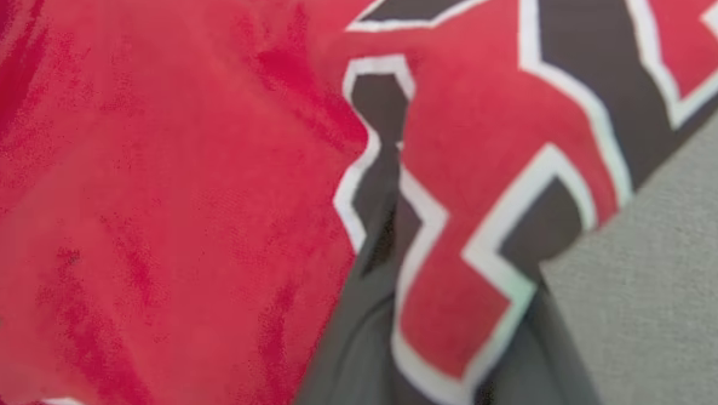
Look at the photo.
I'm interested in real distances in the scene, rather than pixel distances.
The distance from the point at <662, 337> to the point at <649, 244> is 0.038 meters.
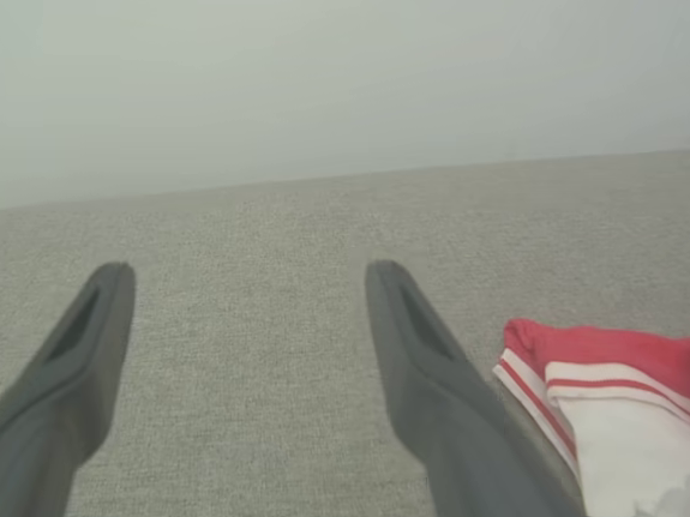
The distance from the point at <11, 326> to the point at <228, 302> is 0.125 meters.
